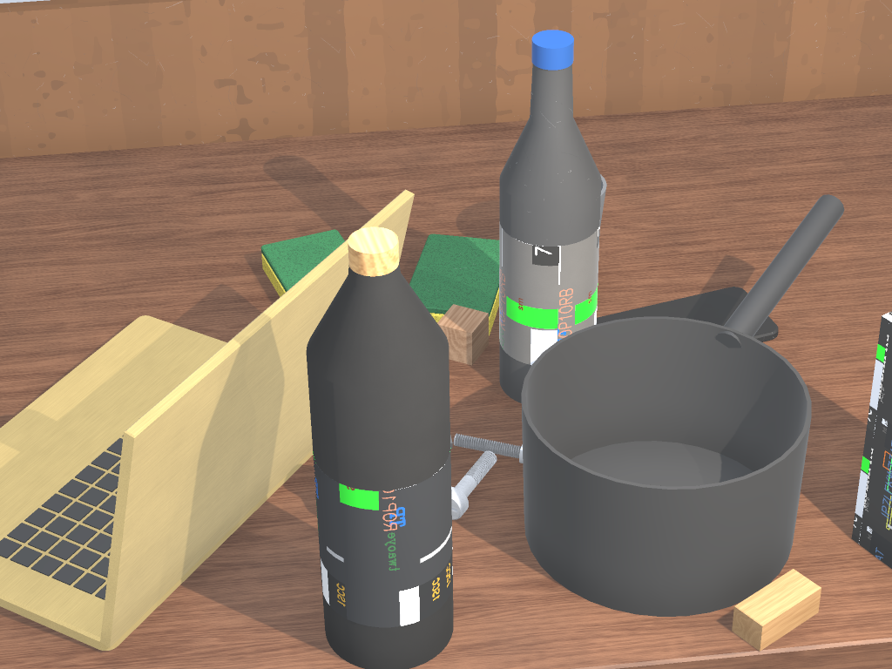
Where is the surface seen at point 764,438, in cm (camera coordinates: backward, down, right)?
(-144.6, 7.6, 23.4)

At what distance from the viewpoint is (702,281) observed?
5.548 feet

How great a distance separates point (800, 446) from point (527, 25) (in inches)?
26.73

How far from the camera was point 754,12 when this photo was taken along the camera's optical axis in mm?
1894

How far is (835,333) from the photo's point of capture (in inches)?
63.97

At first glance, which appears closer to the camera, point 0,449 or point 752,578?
point 752,578

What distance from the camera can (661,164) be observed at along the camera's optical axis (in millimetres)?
1857

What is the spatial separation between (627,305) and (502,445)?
233 millimetres

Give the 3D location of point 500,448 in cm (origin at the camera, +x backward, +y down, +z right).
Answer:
(-148.9, 8.6, 4.1)

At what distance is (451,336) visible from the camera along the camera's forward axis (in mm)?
1588

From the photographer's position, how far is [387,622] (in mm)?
1285

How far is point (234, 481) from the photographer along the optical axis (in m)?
1.379

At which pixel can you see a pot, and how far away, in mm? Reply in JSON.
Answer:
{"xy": [670, 435], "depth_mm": 1499}

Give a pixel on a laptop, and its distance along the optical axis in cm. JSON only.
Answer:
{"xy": [165, 457], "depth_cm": 124.8}

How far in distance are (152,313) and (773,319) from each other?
1.714ft

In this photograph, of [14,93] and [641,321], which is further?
[14,93]

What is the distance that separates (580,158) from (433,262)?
0.871 feet

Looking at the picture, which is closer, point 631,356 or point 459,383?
point 631,356

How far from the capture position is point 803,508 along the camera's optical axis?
144.2 centimetres
